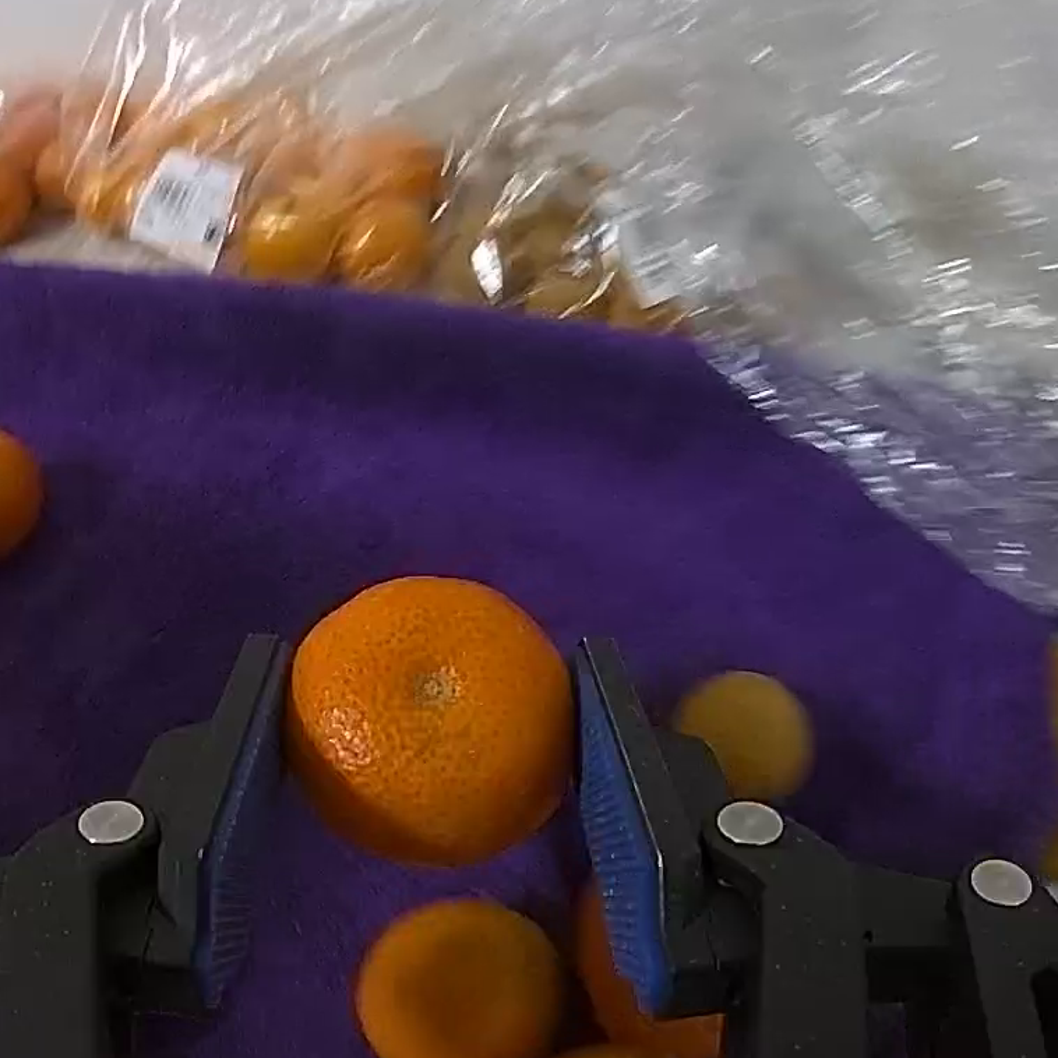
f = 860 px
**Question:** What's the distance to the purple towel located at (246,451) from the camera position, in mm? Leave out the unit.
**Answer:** 239

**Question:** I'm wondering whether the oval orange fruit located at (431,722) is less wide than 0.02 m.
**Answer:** no

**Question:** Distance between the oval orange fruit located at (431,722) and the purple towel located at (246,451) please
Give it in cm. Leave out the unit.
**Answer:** 15.2

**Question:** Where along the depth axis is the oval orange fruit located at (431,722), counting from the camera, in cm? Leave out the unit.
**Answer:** 10.0

